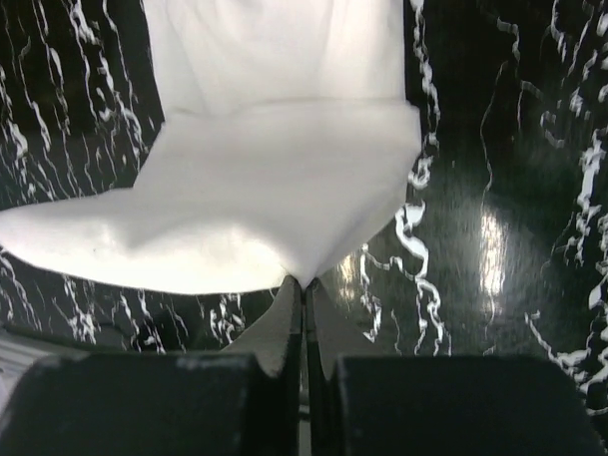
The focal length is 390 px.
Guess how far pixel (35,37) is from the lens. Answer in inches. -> roughly 16.3in
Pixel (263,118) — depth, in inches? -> roughly 12.7in
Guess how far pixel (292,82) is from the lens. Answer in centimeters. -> roughly 30.6cm
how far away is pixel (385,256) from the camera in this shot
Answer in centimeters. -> roughly 32.8cm
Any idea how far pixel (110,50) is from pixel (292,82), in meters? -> roughly 0.201m
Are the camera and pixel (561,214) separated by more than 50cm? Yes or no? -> no
